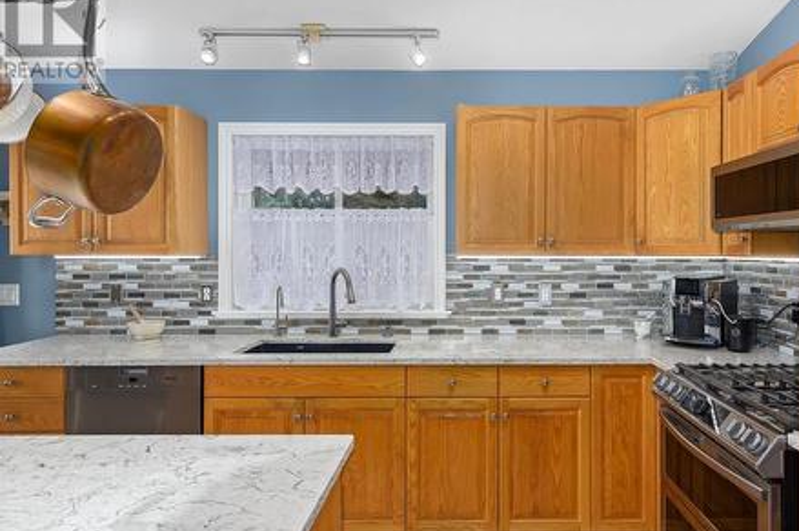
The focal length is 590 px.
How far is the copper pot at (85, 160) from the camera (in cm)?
107.7
